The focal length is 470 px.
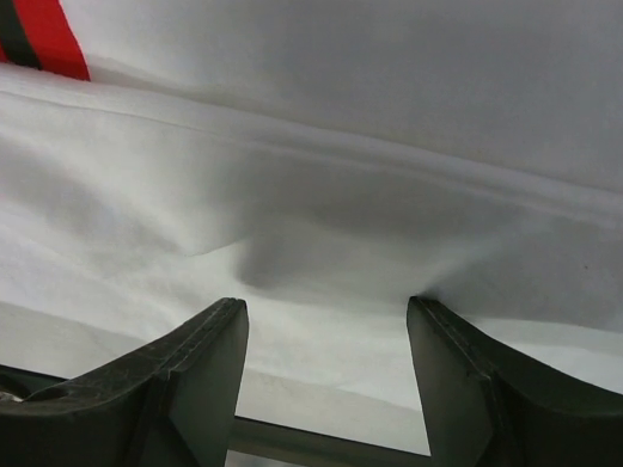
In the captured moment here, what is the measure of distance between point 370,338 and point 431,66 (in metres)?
0.109

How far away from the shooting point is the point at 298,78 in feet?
0.277

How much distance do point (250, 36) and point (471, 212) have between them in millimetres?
58

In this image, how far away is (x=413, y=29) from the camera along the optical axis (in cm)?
7.3

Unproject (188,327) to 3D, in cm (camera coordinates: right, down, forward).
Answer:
(-2.9, 2.2, 11.1)

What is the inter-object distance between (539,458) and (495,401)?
0.016 m

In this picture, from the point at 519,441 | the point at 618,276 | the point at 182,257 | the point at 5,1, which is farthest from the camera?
the point at 182,257

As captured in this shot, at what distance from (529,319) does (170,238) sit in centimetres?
10.6

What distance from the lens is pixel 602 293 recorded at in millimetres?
115

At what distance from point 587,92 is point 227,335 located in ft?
0.313

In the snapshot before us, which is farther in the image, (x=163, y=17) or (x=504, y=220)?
(x=504, y=220)

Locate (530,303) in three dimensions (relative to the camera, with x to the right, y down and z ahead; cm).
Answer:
(6.0, 1.9, 12.6)

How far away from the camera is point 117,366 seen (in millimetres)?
88

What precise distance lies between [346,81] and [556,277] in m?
0.073

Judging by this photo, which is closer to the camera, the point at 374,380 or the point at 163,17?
the point at 163,17

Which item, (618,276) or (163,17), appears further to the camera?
(618,276)

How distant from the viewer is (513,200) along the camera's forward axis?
0.096m

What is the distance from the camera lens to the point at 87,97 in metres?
0.098

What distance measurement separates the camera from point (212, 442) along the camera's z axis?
10.7 centimetres

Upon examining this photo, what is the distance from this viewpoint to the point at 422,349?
12.7 centimetres

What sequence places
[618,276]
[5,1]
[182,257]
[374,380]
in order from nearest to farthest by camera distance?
[5,1] < [618,276] < [182,257] < [374,380]

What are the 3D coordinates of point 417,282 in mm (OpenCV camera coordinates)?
(29, 14, 129)

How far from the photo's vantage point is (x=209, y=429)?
0.105m
